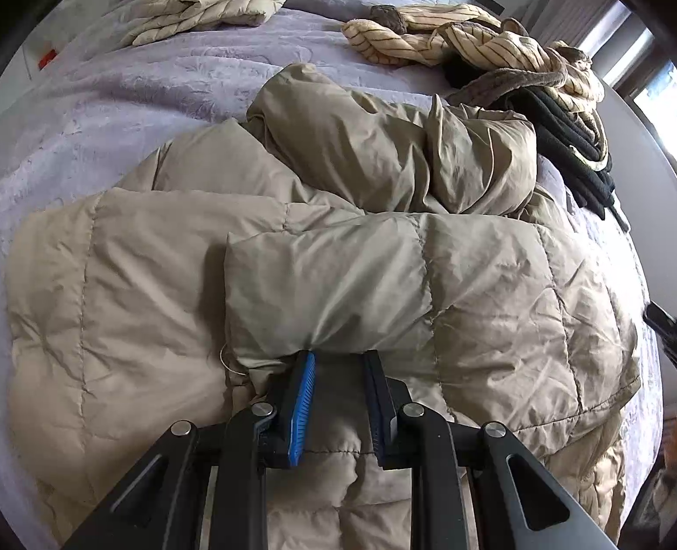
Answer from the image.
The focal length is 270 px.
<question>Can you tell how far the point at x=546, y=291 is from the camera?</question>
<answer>12.2 centimetres.</answer>
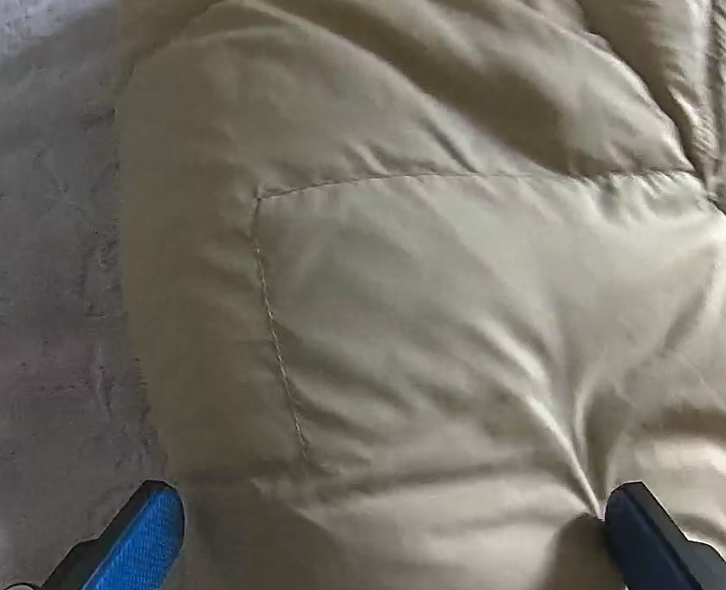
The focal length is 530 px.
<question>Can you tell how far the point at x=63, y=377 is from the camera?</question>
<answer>22.4 centimetres.</answer>
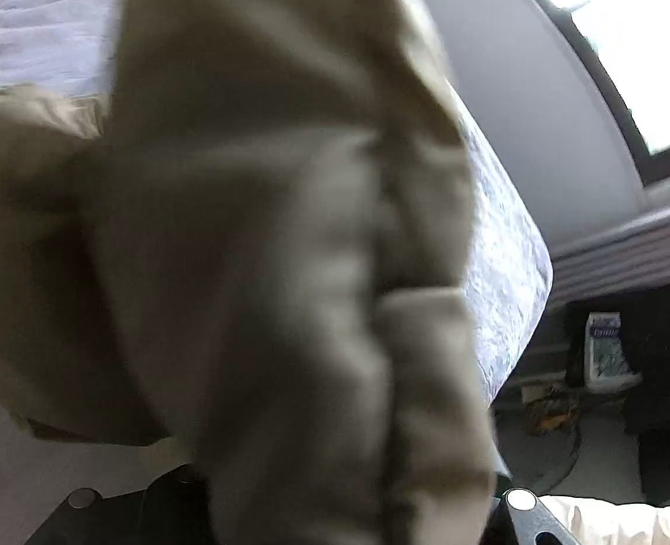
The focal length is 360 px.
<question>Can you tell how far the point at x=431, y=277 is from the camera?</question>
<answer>7.0 centimetres.</answer>
